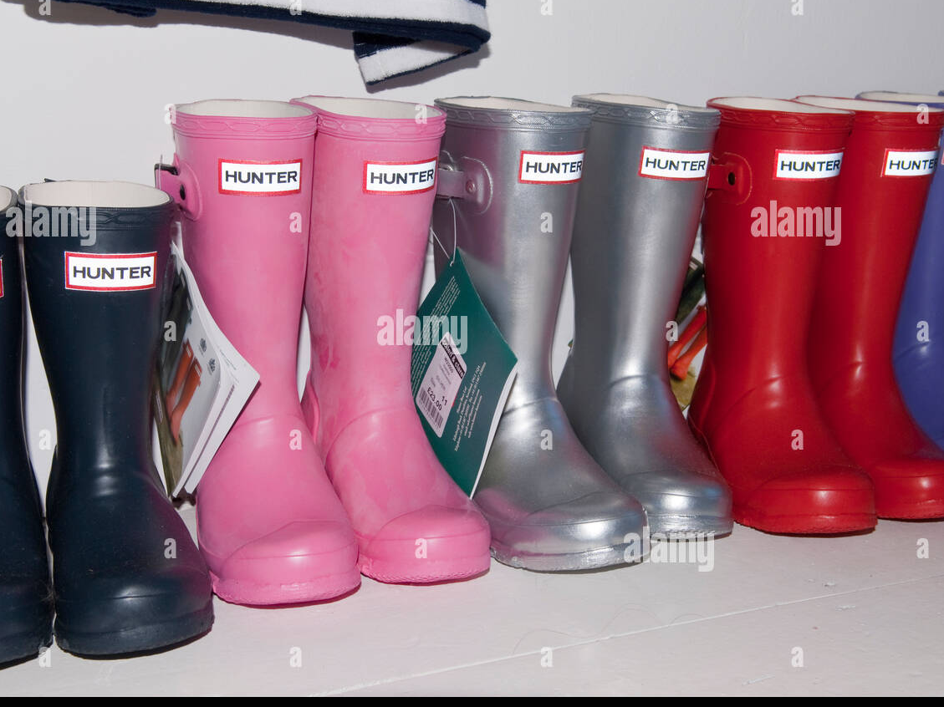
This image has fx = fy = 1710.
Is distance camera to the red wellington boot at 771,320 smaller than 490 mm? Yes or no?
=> no
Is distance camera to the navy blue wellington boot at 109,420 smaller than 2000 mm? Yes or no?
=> yes
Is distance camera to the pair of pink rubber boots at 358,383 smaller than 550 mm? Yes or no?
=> no
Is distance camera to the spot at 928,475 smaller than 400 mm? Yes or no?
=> no
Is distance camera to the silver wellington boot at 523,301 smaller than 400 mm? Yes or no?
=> no
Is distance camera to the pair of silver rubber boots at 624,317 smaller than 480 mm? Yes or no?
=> no
